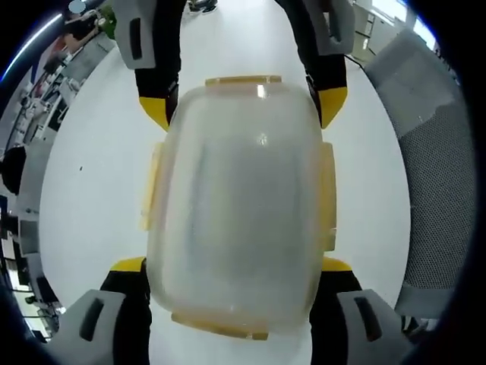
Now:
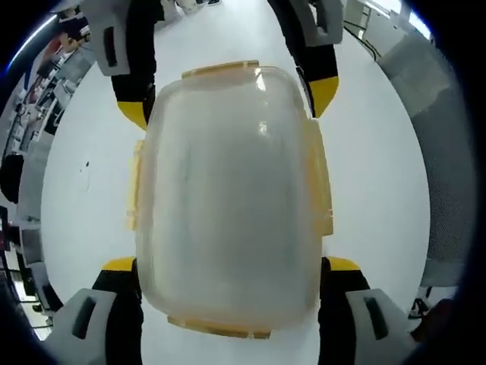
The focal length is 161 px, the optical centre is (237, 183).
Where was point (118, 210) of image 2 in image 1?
[101, 211]
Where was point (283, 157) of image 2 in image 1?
[209, 180]
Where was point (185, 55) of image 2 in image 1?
hidden
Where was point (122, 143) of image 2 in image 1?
[107, 154]
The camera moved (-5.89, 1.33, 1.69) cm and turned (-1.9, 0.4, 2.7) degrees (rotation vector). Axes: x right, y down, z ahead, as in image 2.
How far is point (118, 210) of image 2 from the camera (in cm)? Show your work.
Match in image 1: (101, 211)
Lens distortion: too large to triangulate
Estimated depth ≈ 16.9 cm
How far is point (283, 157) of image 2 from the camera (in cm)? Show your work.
Match in image 1: (209, 180)
Lens distortion: small
Corrected for the turn = (209, 180) rotated by (1.9, -0.4, -2.7) degrees = (208, 176)
Parallax in x = 208 - 283 = -75 px
Pixels from centre = 208 - 237 = -29 px
Depth = (focal length × move right - pixels from centre × move ahead) / parallax = (161 × (-5.89) - (-29) × 1.69) / (-75) = (-948.29 - (-49.01)) / (-75) = -899.28 / (-75) = 12.0 cm
